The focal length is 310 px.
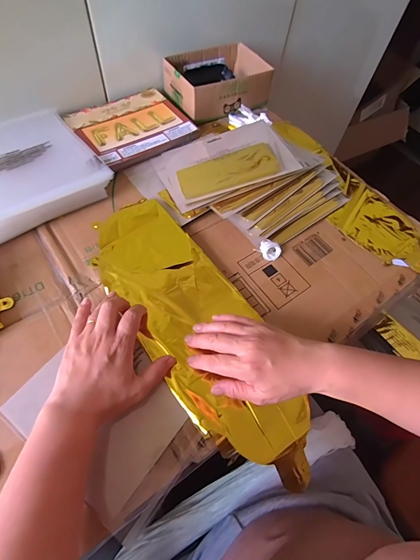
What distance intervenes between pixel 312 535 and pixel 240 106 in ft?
2.29

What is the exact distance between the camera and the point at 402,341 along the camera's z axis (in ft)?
2.58

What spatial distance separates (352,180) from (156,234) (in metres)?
0.38

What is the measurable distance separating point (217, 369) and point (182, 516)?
28.8 centimetres

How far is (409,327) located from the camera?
78.9cm

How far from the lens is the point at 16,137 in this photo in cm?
51.8

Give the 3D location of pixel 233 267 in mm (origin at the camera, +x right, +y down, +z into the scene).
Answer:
(34, -19, 443)

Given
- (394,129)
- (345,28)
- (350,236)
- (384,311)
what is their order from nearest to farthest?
(350,236) → (384,311) → (345,28) → (394,129)

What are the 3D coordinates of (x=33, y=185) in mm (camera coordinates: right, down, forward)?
(-267, -143, 462)

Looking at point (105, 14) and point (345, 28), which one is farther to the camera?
point (345, 28)

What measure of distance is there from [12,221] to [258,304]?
0.35 metres

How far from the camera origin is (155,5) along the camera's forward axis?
27.22 inches

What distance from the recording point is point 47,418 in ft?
0.90

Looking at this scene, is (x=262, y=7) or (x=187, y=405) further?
(x=262, y=7)

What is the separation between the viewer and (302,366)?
31.9 centimetres

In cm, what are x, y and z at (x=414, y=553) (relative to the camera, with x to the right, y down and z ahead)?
(14.8, 19.8, 22.1)

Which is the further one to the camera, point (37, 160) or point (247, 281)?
point (37, 160)

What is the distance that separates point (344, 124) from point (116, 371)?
1.53 meters

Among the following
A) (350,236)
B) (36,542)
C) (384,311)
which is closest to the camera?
(36,542)

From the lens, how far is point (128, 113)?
0.59 meters

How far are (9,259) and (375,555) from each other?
51.1 cm

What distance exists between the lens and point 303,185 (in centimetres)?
50.7

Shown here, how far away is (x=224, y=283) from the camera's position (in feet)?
1.37
